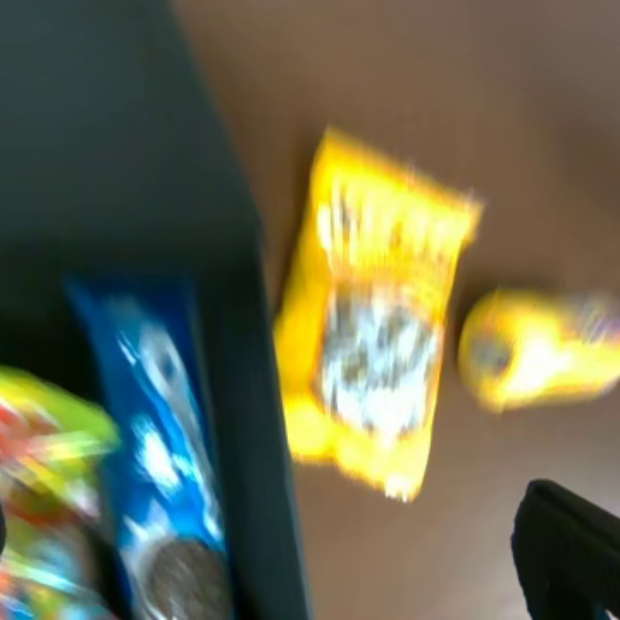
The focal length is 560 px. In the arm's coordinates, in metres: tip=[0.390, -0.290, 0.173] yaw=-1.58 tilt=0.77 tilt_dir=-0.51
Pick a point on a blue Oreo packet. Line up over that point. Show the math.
Blue Oreo packet: pixel (155, 472)
Where the gripper would land: (93, 458)
Error right in the image ≈ 0.022 m
Error up in the image ≈ -0.005 m
Image right, in the arm's axes = (cos(yaw), sin(yaw)) = (cos(-1.58), sin(-1.58)) = (-0.009, -1.000)
Image up, in the arm's axes = (-sin(yaw), cos(yaw)) = (1.000, -0.009)
Move = error right × image right + error up × image up = 0.022 × (-0.009, -1.000) + (-0.005) × (1.000, -0.009) = (-0.005, -0.022) m
Goal = tip + move = (0.390, -0.290) + (-0.005, -0.022) = (0.385, -0.312) m
Distance to move = √((-0.005)² + (-0.022)²) = 0.023 m
Lined up to begin with (within 0.02 m)? 0.023 ≥ 0.02, so no
